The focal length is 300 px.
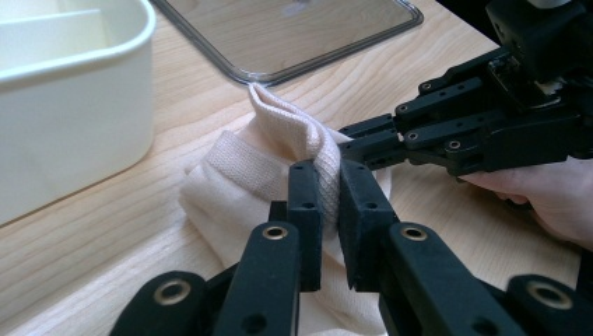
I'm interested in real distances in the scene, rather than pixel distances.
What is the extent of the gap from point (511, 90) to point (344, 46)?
0.569 feet

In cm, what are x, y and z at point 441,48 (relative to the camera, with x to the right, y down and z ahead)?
(17.1, -14.2, 35.7)

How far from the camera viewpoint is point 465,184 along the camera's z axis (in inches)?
9.28

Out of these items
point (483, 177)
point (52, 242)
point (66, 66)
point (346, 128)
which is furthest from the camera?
point (346, 128)

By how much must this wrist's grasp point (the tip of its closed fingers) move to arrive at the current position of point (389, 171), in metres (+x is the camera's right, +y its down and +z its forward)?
(0.055, -0.005, 0.097)

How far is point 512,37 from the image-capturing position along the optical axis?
0.133 m

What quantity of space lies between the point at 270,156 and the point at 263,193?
13mm

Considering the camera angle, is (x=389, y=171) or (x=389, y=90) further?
(x=389, y=90)

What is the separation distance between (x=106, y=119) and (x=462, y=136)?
0.161 m

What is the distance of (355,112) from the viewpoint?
9.59 inches

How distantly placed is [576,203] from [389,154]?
0.104 meters

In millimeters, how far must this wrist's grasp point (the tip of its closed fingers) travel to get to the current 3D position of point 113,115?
90

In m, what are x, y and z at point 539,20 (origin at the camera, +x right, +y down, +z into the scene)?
(0.099, -0.060, 0.123)

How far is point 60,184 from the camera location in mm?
132

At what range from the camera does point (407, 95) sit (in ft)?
0.917

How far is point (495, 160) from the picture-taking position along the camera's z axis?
0.143 metres

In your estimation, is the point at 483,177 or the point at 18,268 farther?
the point at 483,177

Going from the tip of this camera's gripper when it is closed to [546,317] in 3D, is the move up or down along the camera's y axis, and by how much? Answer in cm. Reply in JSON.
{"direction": "down", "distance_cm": 1.7}

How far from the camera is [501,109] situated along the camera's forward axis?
0.148 meters

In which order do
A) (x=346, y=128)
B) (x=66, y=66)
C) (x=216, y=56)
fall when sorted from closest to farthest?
(x=66, y=66)
(x=346, y=128)
(x=216, y=56)

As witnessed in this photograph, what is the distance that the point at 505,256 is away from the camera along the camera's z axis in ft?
0.678

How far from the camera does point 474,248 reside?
7.97 inches

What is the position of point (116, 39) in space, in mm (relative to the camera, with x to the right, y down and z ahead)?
(-91, -65, 153)

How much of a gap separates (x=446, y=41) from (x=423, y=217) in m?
0.275

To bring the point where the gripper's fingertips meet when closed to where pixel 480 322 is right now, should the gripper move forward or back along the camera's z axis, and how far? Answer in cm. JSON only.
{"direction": "back", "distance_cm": 6.7}

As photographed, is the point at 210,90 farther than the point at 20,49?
Yes

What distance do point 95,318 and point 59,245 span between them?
3.7cm
